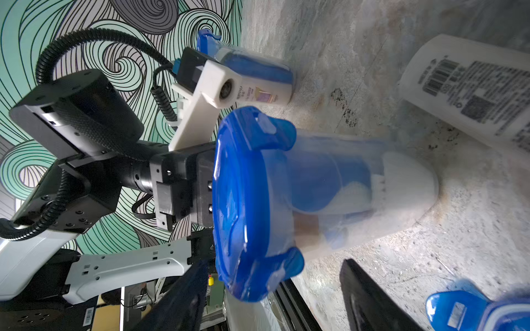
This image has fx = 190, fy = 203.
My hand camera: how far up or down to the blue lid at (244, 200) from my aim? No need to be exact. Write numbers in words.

Up by four centimetres.

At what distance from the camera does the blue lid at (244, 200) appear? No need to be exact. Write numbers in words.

Seven centimetres.

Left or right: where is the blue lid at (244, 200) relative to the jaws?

Left.

